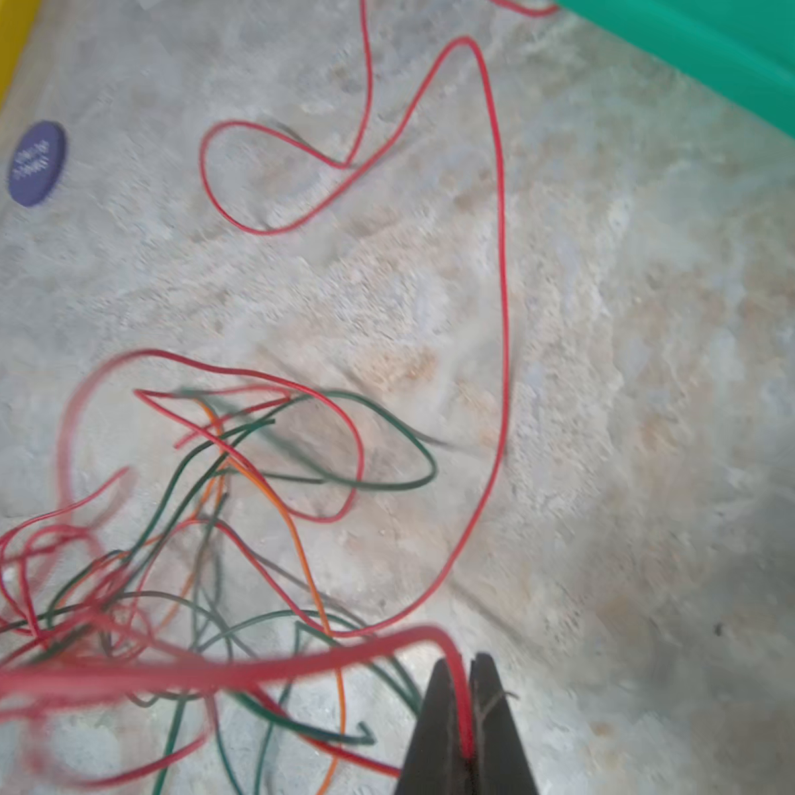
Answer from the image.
**how far left-right is the purple disc at 44,144 relative to the hand
[inches]**
Looks like 10.0 inches left.

**Given the wrist camera frame, should the end effector be moved up or down to point directly at the purple disc at 44,144?**
That's a move up.

**Quick check: fingertips to the purple disc at 44,144, along the approach axis, how far? [inches]**
Approximately 9.6 inches.

